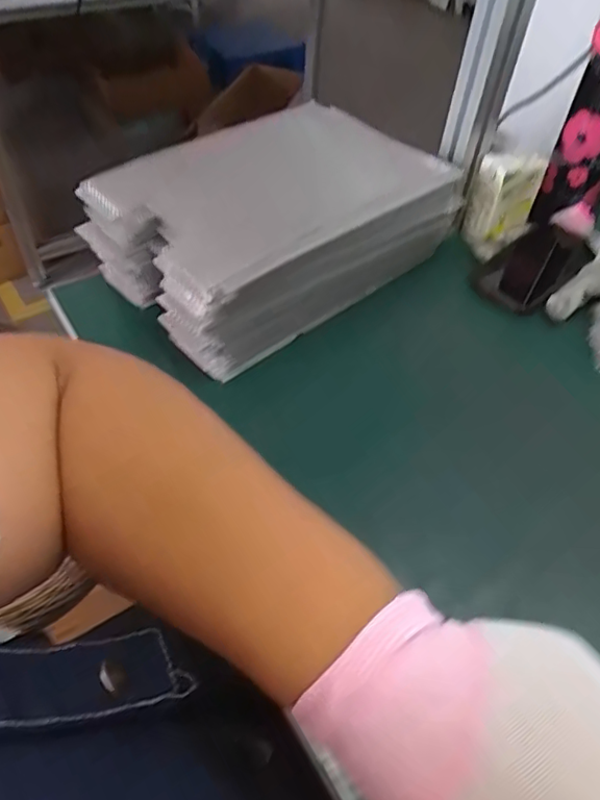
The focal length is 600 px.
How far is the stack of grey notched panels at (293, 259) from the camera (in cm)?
67.1
